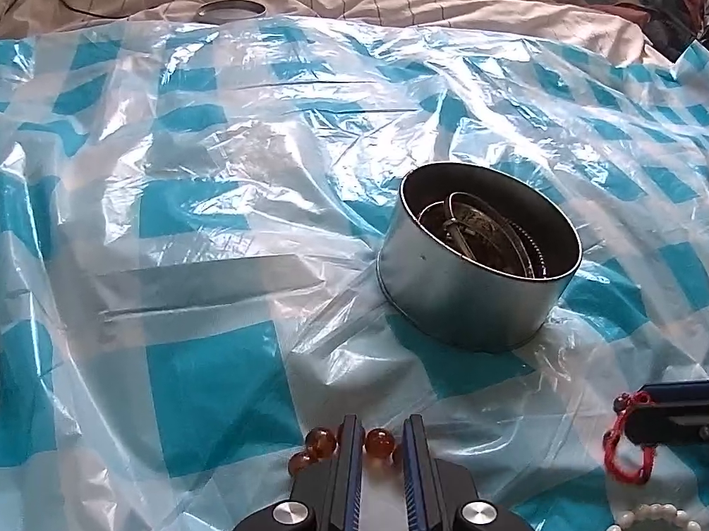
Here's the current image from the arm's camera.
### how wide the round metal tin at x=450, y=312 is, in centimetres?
8.5 cm

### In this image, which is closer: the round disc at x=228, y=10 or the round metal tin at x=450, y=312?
the round metal tin

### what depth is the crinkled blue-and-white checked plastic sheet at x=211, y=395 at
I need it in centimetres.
16.0 cm

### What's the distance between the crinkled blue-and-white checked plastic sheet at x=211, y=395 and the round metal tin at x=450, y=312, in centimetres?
10.8 cm

